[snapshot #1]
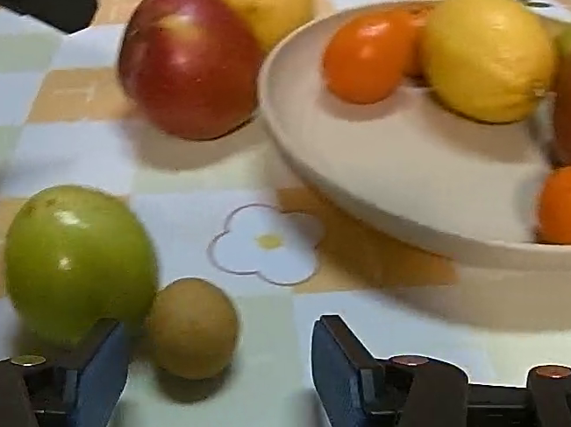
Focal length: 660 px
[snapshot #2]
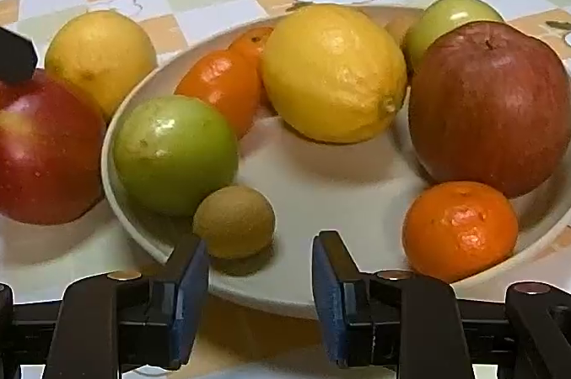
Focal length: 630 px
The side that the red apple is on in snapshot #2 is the left.
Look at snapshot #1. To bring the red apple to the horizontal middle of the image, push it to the right.
